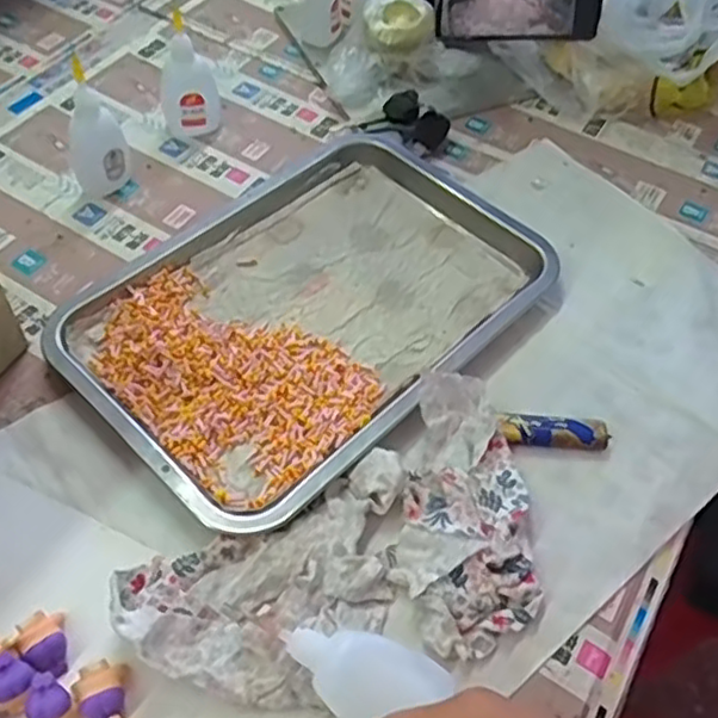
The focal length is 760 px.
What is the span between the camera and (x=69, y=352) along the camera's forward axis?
47.7 centimetres

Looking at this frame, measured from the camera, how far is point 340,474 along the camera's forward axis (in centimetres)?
42.7

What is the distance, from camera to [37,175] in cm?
58.8

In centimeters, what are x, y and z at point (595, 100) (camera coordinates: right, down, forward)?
(20.6, -22.5, 65.9)

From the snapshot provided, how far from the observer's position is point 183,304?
20.30 inches

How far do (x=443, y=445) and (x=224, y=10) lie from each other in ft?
1.678

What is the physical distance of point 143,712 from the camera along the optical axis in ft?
1.210

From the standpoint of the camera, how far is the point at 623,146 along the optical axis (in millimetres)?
643

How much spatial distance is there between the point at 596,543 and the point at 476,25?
18.86 inches

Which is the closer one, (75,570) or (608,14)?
(75,570)

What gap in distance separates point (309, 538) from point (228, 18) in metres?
0.540

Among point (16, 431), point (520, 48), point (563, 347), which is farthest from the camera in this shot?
point (520, 48)

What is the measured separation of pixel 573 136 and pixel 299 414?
1.194 feet

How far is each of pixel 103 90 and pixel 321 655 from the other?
20.16 inches

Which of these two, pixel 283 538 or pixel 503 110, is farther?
pixel 503 110

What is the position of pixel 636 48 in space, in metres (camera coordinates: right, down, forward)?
(0.230, -0.257, 0.627)

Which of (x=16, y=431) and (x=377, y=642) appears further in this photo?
(x=16, y=431)

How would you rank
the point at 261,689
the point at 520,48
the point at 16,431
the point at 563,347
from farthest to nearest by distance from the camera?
the point at 520,48, the point at 563,347, the point at 16,431, the point at 261,689

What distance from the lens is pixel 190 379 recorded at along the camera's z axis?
464mm

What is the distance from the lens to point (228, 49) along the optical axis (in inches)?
27.60

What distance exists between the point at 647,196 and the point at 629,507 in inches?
10.96

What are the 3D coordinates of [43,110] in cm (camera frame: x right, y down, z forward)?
(-26.4, -20.8, 63.3)

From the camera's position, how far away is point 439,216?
1.895 feet
